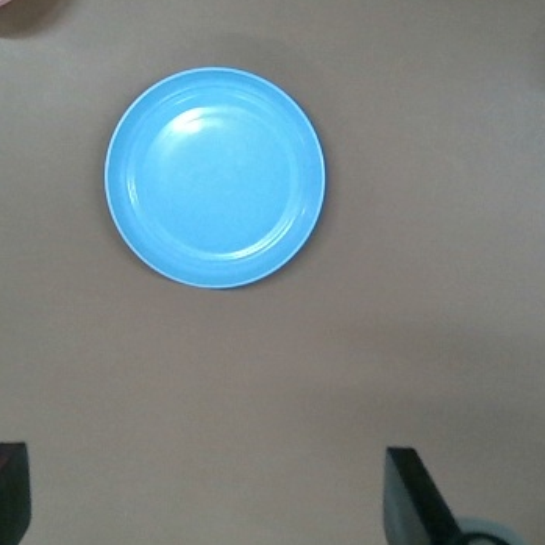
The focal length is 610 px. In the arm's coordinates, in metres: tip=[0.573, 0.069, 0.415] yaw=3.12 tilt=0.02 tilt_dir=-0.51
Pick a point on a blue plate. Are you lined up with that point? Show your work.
Blue plate: pixel (214, 161)
Where the gripper would land: (245, 259)
Offset right in the picture ≈ -0.027 m
Offset up in the picture ≈ 0.091 m
Picture right, in the arm's axes = (cos(yaw), sin(yaw)) = (cos(3.12), sin(3.12)) = (-1.000, 0.022)
Picture up, in the arm's axes = (-sin(yaw), cos(yaw)) = (-0.022, -1.000)
Move = offset right × picture right + offset up × picture up = -0.027 × (-1.000, 0.022) + 0.091 × (-0.022, -1.000) = (0.025, -0.092) m
Target = tip + move = (0.573, 0.069) + (0.025, -0.092) = (0.598, -0.023) m
Distance to move = √(0.025² + (-0.092)²) = 0.095 m
Lined up (within 0.02 m)? 0.095 ≥ 0.02, so no
